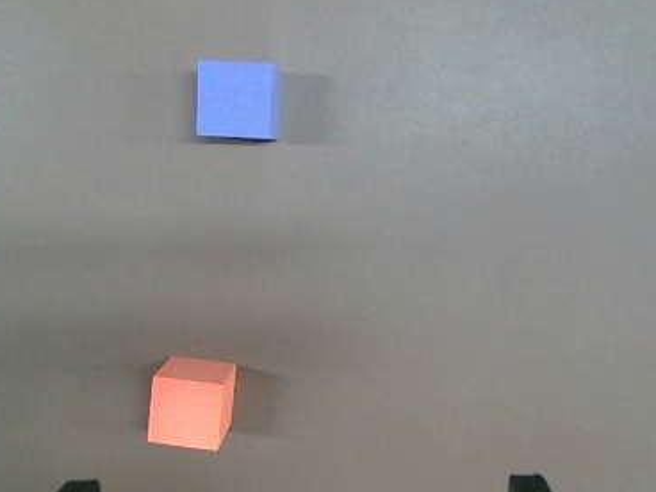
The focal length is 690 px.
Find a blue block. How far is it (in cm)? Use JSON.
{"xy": [237, 93], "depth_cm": 54.9}
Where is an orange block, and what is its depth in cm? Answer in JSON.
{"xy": [191, 396], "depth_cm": 58.4}
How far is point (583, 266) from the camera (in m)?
0.624
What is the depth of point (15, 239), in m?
0.632
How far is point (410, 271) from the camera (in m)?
0.629
